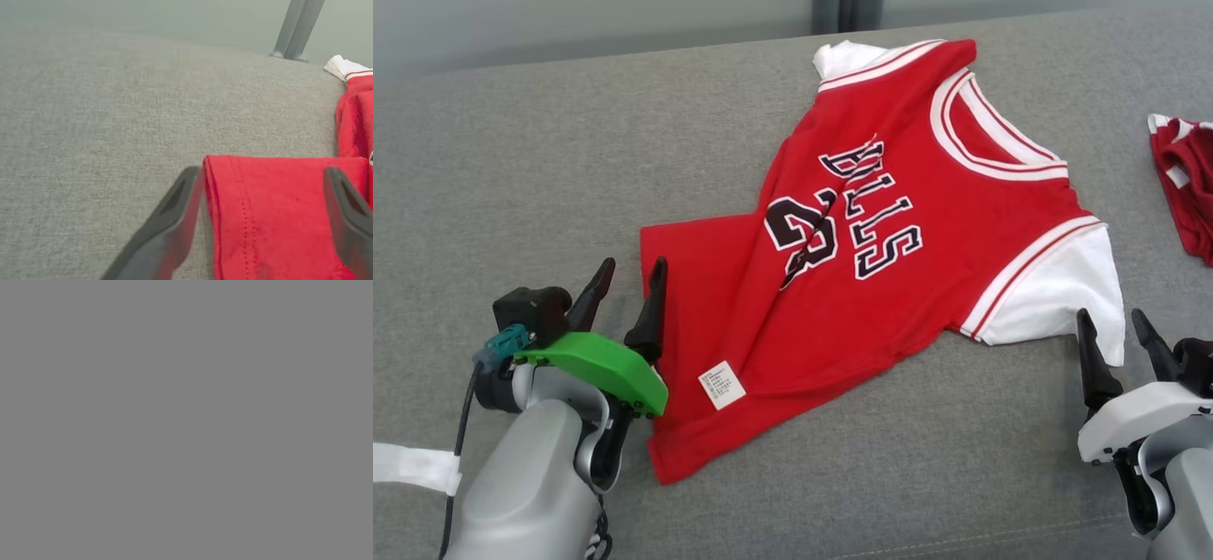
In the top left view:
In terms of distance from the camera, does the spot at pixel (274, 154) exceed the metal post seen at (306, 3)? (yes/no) No.
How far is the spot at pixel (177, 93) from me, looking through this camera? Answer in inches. I'd say 9.6 inches.
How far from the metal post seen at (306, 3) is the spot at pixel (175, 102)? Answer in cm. Straight line: 49.5 centimeters.
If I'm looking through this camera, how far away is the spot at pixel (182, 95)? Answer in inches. About 9.6 inches.
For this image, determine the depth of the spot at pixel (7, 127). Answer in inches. Roughly 7.7 inches.
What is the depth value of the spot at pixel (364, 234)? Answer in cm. It's about 6.8 centimeters away.
